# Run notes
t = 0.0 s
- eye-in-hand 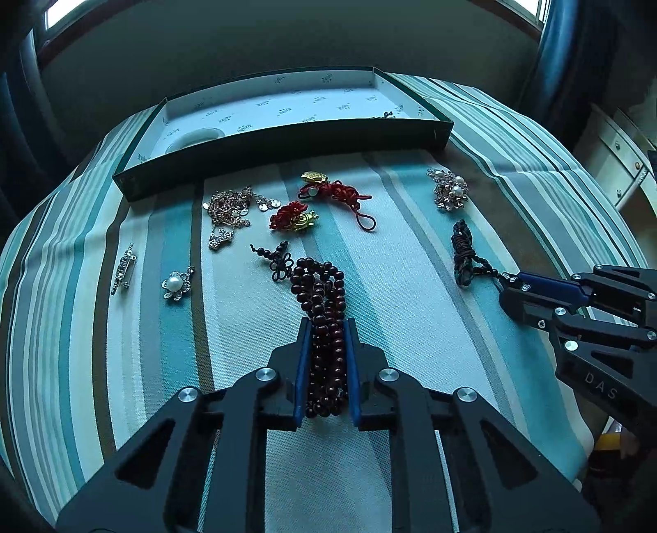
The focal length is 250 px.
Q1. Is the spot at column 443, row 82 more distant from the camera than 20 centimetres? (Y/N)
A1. Y

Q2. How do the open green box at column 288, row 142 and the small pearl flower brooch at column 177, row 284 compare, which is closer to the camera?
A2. small pearl flower brooch

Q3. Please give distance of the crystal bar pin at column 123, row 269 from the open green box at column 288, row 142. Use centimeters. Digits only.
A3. 16.1

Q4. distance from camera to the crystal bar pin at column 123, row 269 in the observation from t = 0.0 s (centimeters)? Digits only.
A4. 13.3

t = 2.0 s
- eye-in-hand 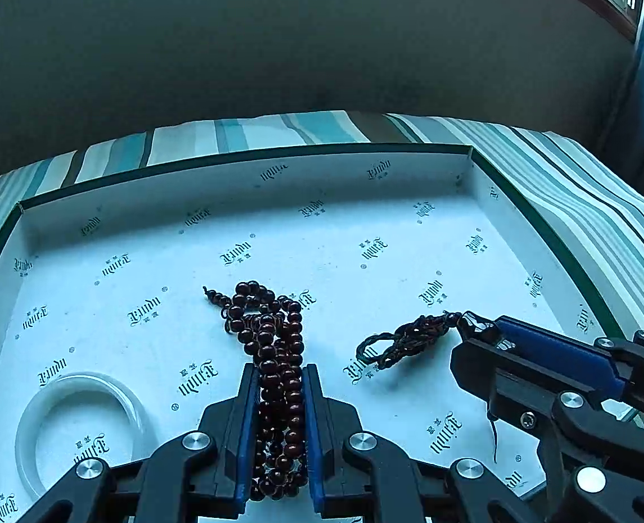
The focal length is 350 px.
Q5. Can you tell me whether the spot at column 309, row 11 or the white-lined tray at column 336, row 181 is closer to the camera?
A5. white-lined tray at column 336, row 181

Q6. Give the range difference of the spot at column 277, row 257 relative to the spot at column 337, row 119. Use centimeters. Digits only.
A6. -17.8

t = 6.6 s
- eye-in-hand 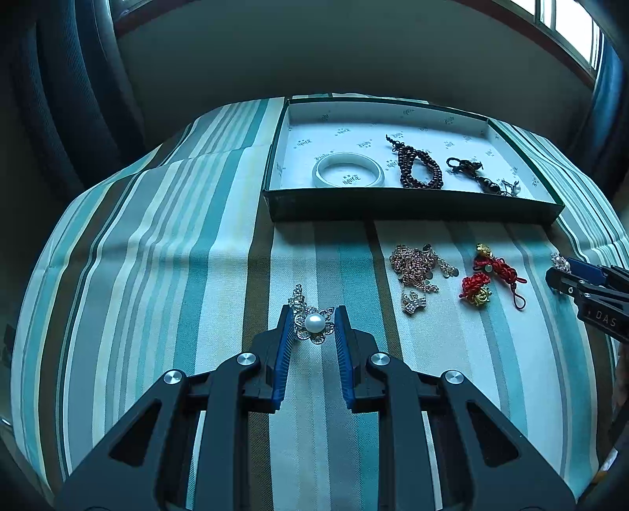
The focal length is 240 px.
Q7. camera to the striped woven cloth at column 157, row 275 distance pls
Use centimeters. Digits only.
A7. 17.2

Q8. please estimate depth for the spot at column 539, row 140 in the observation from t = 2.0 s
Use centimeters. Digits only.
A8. 44.1

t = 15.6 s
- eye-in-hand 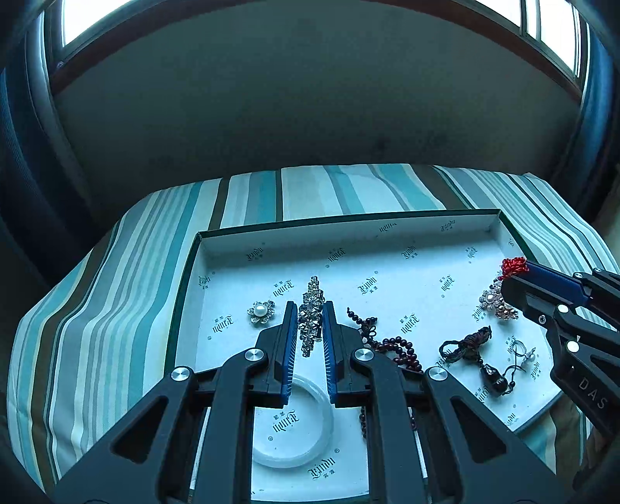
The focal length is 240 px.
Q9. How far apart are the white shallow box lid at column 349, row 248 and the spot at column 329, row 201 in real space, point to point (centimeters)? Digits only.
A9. 8.2

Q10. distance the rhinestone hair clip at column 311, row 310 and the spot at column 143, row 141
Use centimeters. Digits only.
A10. 63.0

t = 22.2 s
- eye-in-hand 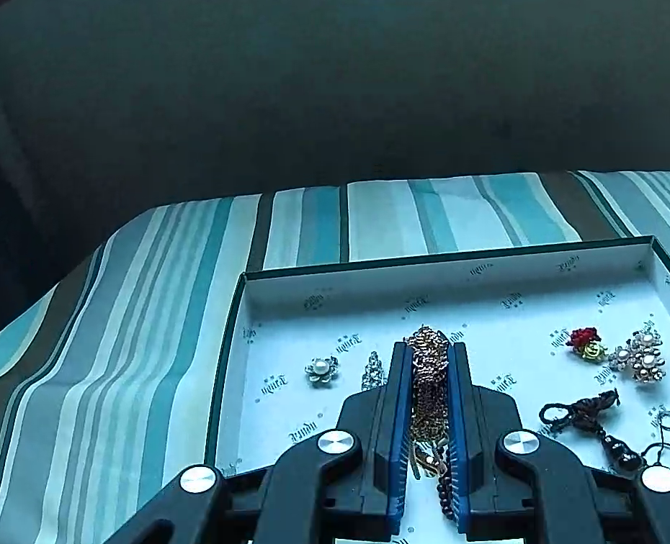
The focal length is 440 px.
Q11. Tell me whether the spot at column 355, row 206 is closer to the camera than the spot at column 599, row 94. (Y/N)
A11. Y

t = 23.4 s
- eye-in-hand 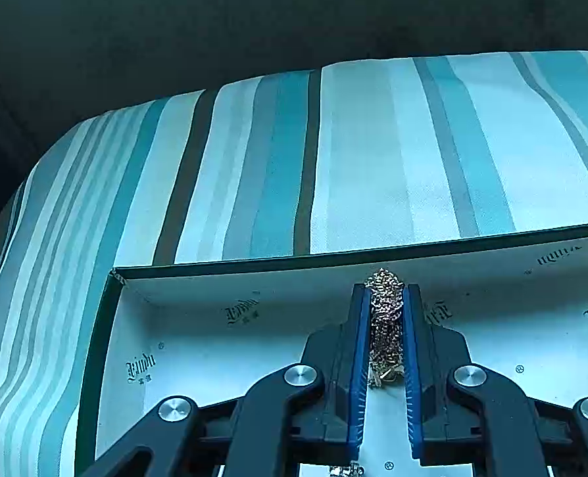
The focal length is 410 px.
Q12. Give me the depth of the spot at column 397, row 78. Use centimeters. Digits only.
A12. 24.0

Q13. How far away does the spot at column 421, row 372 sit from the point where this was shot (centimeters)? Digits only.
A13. 8.1

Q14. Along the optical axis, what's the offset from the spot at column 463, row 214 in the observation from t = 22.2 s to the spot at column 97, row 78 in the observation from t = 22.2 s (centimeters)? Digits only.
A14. 19.6

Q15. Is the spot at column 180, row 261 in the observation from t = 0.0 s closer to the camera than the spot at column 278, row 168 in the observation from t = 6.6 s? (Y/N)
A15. Y

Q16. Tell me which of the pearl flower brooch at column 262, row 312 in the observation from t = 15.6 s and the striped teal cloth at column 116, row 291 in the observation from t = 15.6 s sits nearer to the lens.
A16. pearl flower brooch

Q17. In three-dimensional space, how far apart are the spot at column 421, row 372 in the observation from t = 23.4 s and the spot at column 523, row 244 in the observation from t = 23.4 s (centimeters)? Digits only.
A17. 7.1

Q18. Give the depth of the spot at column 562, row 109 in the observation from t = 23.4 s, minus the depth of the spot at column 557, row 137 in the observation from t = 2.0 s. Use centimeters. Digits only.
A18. -29.1

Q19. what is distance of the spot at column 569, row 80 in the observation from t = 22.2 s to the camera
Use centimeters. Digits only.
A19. 60.1

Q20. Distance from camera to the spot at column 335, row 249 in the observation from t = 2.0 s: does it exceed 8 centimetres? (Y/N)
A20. Y

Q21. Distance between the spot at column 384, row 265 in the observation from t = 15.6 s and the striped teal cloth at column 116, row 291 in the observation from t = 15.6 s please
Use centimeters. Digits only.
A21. 30.8

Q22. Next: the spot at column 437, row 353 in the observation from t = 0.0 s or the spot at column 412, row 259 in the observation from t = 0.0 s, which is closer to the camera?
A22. spot at column 437, row 353 in the observation from t = 0.0 s

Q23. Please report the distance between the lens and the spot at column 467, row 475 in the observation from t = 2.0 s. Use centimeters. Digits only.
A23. 6.2

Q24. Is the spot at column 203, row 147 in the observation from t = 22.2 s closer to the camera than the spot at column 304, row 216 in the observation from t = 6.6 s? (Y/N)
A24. N

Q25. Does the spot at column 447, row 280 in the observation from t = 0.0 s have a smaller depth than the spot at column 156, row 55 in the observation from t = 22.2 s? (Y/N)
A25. Y

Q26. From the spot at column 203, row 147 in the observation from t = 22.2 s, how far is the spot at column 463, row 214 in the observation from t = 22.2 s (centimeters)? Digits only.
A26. 47.3

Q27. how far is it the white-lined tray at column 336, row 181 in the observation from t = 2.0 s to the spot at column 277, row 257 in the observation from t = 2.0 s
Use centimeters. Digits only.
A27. 7.3

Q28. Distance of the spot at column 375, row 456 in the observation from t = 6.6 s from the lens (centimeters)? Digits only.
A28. 9.7

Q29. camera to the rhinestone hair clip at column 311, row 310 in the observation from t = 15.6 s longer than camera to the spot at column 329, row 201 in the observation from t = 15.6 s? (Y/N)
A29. N

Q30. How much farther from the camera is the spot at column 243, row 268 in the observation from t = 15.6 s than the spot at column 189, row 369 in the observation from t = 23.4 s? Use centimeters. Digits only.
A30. 5.0

